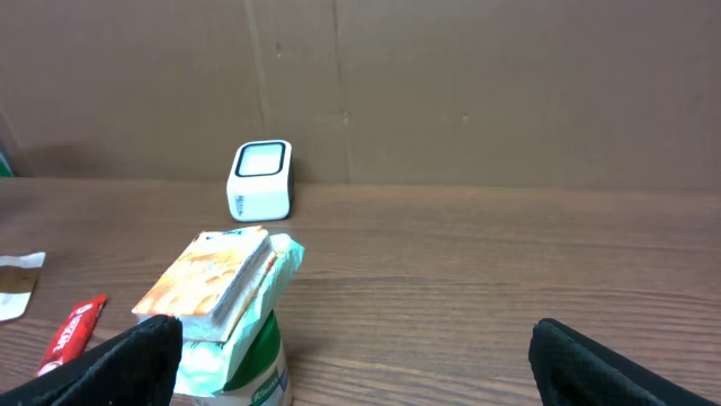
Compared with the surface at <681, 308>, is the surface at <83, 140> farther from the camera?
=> yes
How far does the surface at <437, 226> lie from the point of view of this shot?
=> 19.5 inches
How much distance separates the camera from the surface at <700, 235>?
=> 16.9 inches
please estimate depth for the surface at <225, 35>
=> 23.1 inches
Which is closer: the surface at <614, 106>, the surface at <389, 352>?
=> the surface at <389, 352>
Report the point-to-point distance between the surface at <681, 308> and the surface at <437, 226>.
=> 10.1 inches
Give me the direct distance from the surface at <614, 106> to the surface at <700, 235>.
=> 7.6 inches
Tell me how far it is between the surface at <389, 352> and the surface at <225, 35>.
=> 21.2 inches
